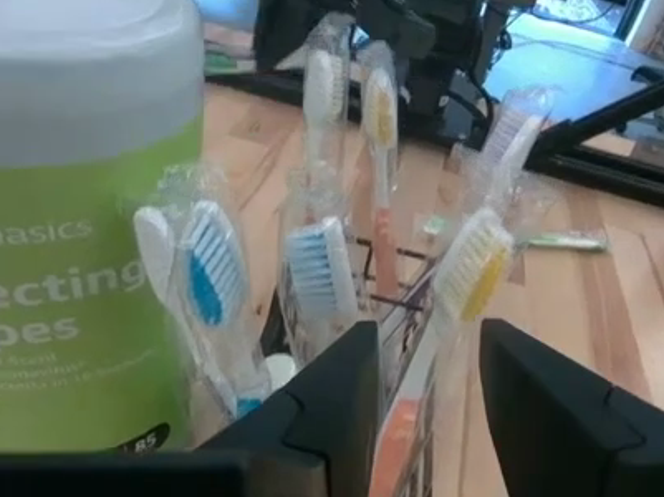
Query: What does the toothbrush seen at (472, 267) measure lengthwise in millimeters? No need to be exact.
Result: 29 mm
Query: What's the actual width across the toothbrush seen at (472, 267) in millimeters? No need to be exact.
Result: 16 mm
